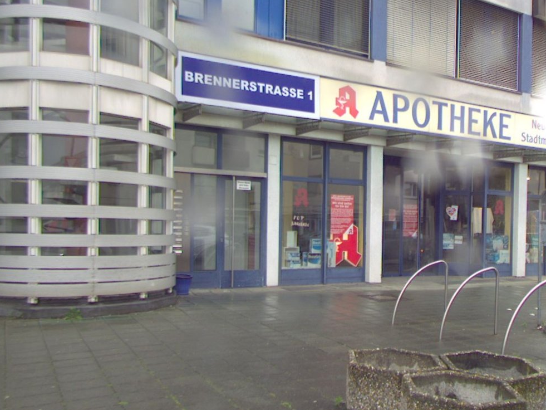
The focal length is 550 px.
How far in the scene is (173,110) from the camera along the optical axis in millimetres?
9563

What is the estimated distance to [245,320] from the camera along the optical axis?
7574mm

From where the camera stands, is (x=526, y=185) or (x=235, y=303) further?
(x=526, y=185)

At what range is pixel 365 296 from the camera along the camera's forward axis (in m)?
10.1

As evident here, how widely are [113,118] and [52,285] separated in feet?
9.39

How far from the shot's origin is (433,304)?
9.24m

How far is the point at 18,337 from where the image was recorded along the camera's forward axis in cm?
643

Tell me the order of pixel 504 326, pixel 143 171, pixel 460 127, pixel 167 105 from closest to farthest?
pixel 504 326, pixel 143 171, pixel 167 105, pixel 460 127

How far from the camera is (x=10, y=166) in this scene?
9.55m

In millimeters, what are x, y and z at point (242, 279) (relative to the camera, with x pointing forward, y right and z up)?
(11155, -584, -1439)

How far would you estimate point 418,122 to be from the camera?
12.7 metres

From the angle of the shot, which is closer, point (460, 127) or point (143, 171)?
point (143, 171)

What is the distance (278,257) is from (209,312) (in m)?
3.61

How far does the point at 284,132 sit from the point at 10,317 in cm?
607

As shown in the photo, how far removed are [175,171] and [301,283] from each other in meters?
3.41

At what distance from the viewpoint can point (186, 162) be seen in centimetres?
1233

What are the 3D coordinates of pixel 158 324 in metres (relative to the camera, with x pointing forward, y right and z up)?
(7.17, -1.43, -1.47)

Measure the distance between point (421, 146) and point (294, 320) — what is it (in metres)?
6.85

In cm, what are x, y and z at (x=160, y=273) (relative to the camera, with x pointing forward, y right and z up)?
(849, -167, -100)

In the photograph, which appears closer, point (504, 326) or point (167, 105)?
point (504, 326)

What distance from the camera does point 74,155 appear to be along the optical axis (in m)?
8.92

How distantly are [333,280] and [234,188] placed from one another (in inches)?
119

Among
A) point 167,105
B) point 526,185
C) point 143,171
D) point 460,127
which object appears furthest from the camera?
point 526,185
